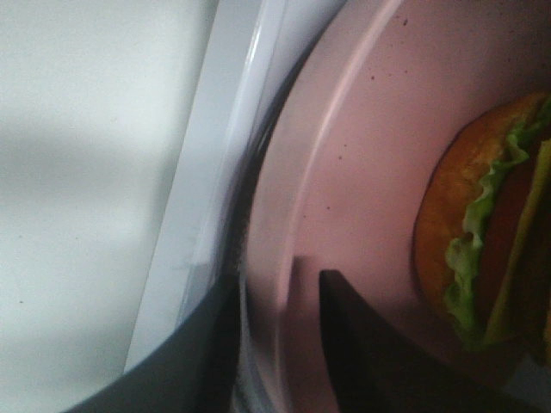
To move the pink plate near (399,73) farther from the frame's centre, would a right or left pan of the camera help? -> Left
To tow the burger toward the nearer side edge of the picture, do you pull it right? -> Yes
